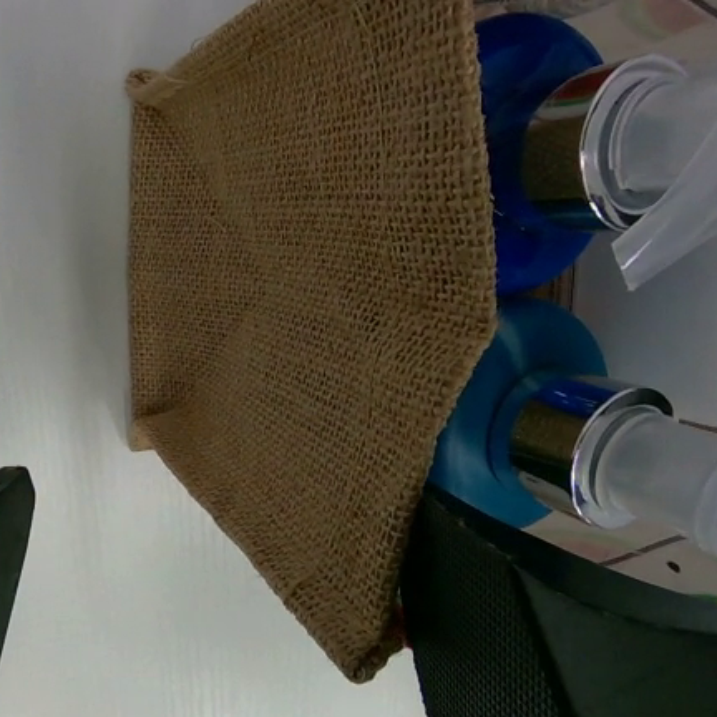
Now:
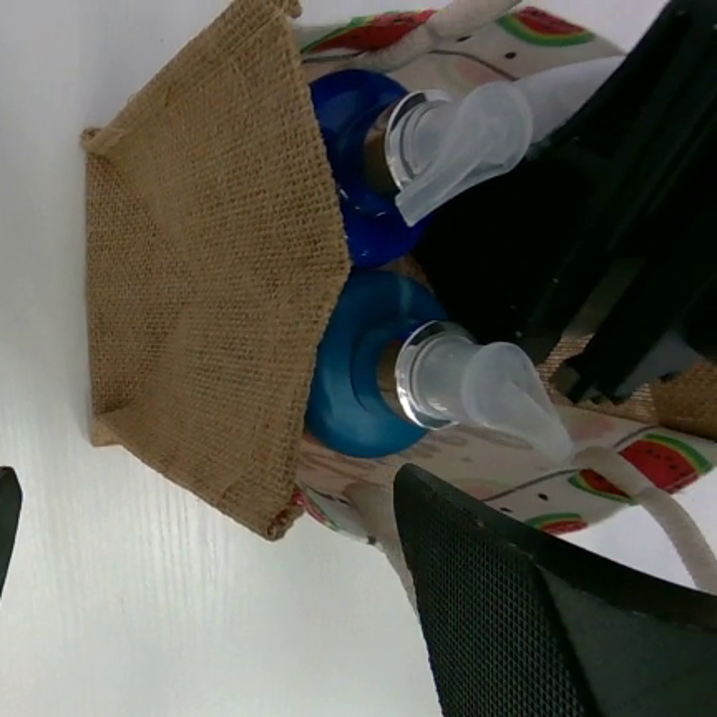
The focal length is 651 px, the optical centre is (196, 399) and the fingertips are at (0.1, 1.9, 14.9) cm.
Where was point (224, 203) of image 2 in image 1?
[316, 197]
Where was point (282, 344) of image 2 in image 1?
[383, 411]
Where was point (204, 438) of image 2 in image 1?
[268, 489]
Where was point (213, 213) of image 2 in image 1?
[298, 205]
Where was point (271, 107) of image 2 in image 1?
[410, 84]
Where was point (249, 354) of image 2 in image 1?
[332, 400]
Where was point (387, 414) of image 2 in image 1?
[522, 493]
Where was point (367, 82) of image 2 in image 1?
[539, 32]
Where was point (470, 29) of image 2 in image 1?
out of view
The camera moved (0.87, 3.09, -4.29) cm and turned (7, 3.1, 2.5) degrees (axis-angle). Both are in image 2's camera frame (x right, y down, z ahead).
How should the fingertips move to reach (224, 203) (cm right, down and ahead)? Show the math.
Same point in image 1: (316, 197)
Lens distortion: small
With the camera's turn undone = (316, 197) rotated by (-7, -3.1, -2.5) degrees = (270, 279)
Parallax in y = 279 - 203 = 76 px
Pixels from centre = 279 - 399 = -120 px
Depth = (focal length * move down - pixels from centre * move ahead) / parallax = (651 * 3.09 - (-120) * (-4.29)) / 76 = (2011.59 - 514.8) / 76 = 1496.79 / 76 = 19.7 cm
Right of the camera = (x - centre x) * depth / focal length = (224 - 196) * 19.7 / 651 = 0.8 cm
Down from the camera = (y - centre y) * depth / focal length = (203 - 399) * 19.7 / 651 = -5.9 cm
Offset = (right, down, depth) - fingertips = (0.8, -5.9, 19.7) - (0.1, 1.9, 14.9) = (0.7, -7.8, 4.8) cm
Between the fingers? no
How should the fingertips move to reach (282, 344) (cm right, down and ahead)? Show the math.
Same point in image 1: (383, 411)
Lens distortion: small
With the camera's turn undone = (383, 411) rotated by (-7, -3.1, -2.5) degrees = (349, 483)
Parallax in y = 483 - 344 = 139 px
Pixels from centre = 483 - 399 = 84 px
Depth = (focal length * move down - pixels from centre * move ahead) / parallax = (651 * 3.09 - 84 * (-4.29)) / 139 = (2011.59 - (-360.36)) / 139 = 2371.95 / 139 = 17.1 cm
Right of the camera = (x - centre x) * depth / focal length = (282 - 196) * 17.1 / 651 = 2.3 cm
Down from the camera = (y - centre y) * depth / focal length = (344 - 399) * 17.1 / 651 = -1.4 cm
Offset = (right, down, depth) - fingertips = (2.3, -1.4, 17.1) - (0.1, 1.9, 14.9) = (2.2, -3.3, 2.2) cm
Between the fingers? no
